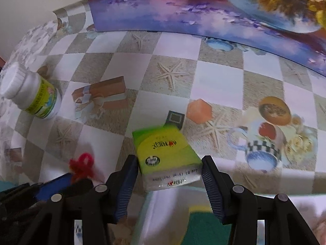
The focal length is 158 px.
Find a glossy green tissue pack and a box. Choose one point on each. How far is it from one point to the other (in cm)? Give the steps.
Glossy green tissue pack: at (165, 157), depth ≈ 11.4 cm
Box: at (144, 216), depth ≈ 14.2 cm
Offset across the image ≈ 7.8 cm
Depth offset = 14.2 − 11.4 = 2.8 cm
Straight-line distance = √(offset across the image² + depth offset²) = √(7.8² + 2.8²) = 8.3 cm
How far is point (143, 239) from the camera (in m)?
0.137
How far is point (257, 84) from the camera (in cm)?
18.7
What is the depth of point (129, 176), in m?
0.094
